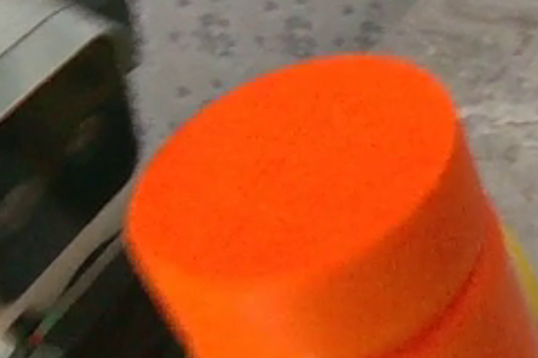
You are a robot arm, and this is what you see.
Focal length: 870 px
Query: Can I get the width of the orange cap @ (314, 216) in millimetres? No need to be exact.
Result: 45 mm.
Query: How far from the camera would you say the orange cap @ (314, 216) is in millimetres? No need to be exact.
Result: 108 mm.
